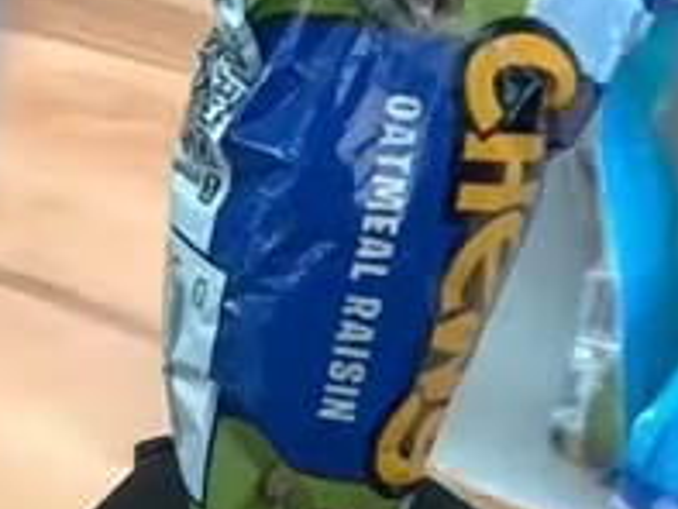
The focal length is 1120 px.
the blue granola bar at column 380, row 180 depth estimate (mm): 71
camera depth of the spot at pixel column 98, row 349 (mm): 375
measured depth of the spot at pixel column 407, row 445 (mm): 76
